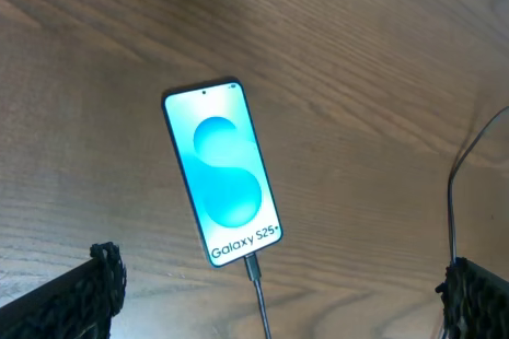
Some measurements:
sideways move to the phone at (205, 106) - left 6.9 centimeters
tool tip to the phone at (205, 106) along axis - 22.7 centimeters
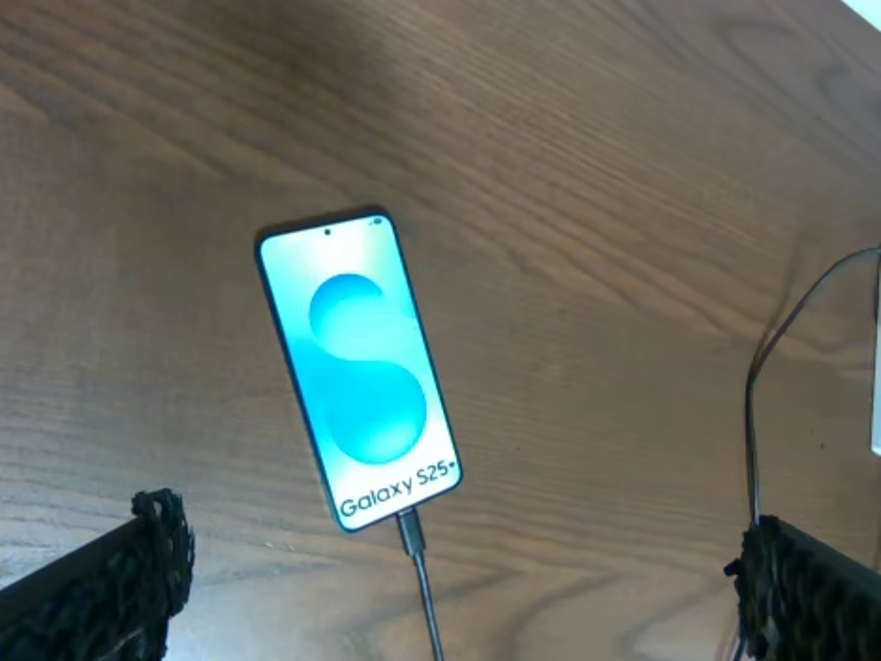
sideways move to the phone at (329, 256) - left 6.9 centimeters
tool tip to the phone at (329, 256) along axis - 22.7 centimeters
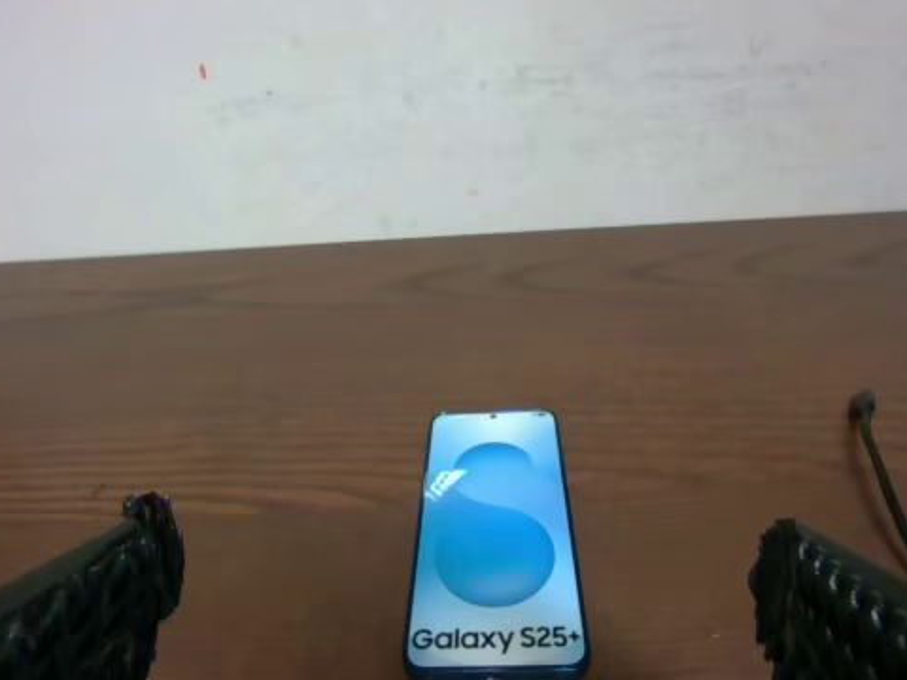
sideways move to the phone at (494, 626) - right 1.1 centimeters
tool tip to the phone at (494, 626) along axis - 10.3 centimeters
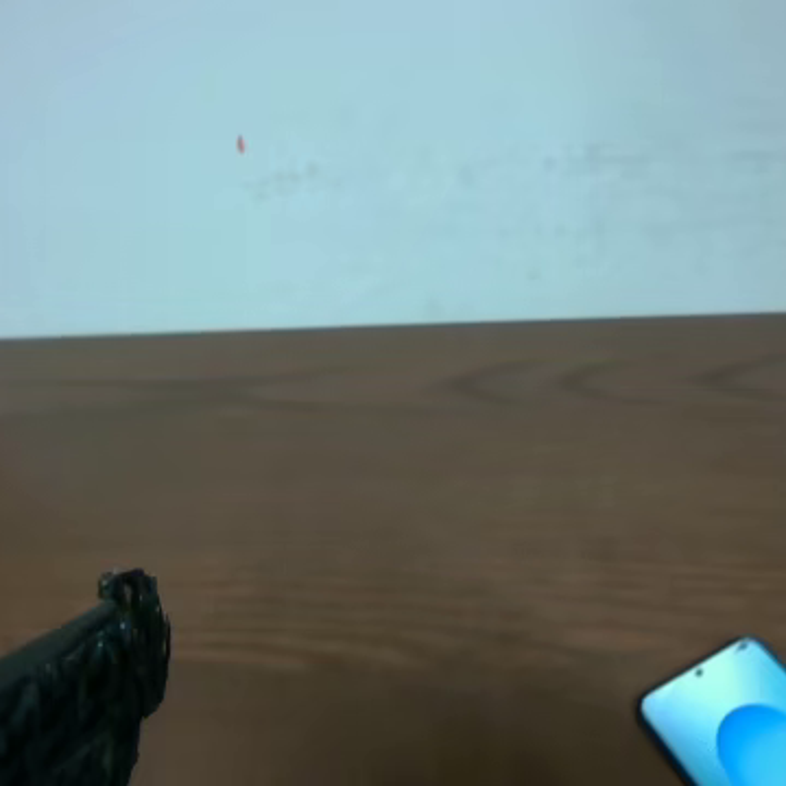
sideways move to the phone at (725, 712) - right 10.9 centimeters
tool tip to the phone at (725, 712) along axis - 15.2 centimeters
